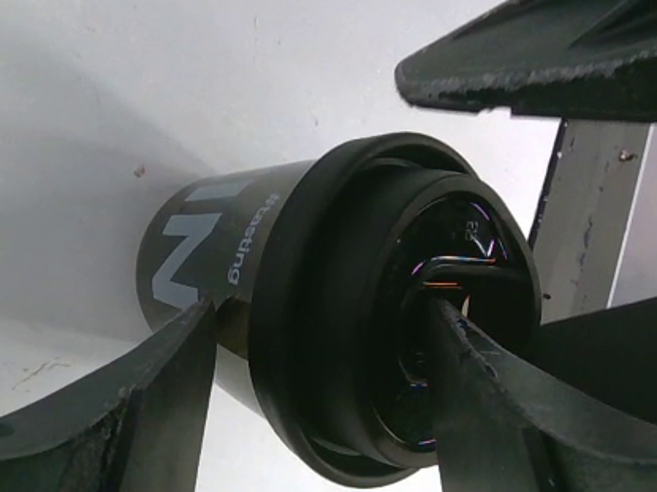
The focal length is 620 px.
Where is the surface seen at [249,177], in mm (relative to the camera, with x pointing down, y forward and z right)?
(-19, 176, -23)

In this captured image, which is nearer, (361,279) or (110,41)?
(361,279)

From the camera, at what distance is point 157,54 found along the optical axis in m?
0.204

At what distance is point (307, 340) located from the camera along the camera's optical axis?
13.4cm

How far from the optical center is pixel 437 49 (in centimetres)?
12.3

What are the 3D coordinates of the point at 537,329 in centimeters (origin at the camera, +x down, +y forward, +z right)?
(2.3, 17.3, 5.8)

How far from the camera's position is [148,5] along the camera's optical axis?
0.655 feet

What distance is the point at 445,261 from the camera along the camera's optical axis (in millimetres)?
149

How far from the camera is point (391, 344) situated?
0.454 ft

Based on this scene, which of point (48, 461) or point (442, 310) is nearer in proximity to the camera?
point (48, 461)

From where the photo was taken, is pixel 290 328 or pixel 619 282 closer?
pixel 290 328

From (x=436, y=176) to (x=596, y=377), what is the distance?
0.069 metres

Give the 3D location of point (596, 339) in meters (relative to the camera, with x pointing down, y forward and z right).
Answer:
(0.025, 0.167, 0.072)

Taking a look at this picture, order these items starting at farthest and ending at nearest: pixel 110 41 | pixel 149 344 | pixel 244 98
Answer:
1. pixel 244 98
2. pixel 110 41
3. pixel 149 344

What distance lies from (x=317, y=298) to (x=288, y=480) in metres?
0.157

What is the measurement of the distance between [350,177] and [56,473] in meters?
0.093

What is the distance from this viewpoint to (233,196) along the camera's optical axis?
0.170 meters

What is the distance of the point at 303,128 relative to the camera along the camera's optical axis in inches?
9.80

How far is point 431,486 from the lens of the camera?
1.093 feet

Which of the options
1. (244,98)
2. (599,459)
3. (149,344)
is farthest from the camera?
(244,98)

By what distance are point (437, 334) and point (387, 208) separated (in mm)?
29

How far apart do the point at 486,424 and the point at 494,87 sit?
0.056 metres
